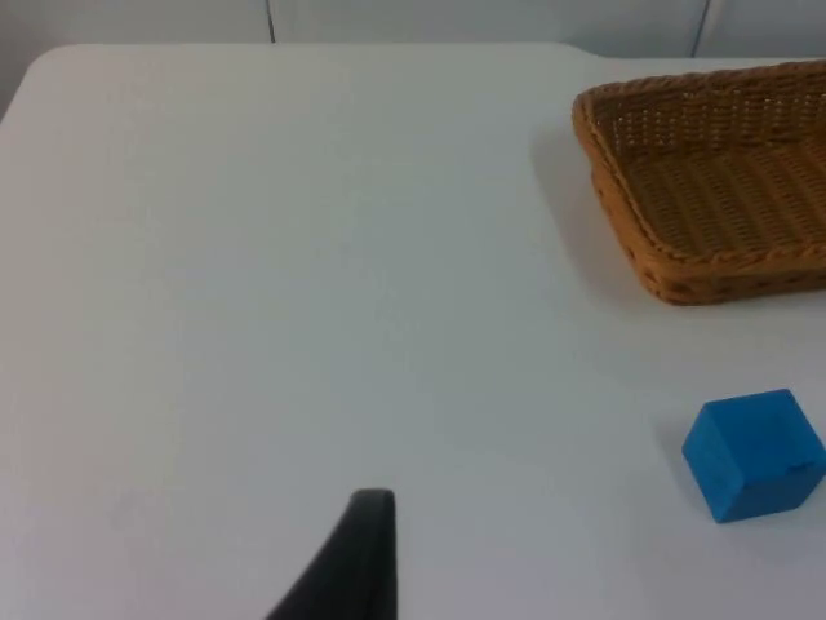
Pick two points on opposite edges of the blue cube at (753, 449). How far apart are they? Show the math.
True size ≈ 6.4 cm
Endpoints: (743, 396), (766, 513)
Size in the image = sqrt((766 - 743)^2 + (513 - 396)^2) = 119 px
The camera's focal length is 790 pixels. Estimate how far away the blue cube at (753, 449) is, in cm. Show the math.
Depth = focal length * true size / size in the image = 790 * 6.4 / 119 = 42.5 cm
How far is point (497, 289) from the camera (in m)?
0.54
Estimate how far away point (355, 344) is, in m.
0.51
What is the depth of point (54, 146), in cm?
63.5
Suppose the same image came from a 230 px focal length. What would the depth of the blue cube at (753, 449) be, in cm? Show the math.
Depth = focal length * true size / size in the image = 230 * 6.4 / 119 = 12.4 cm
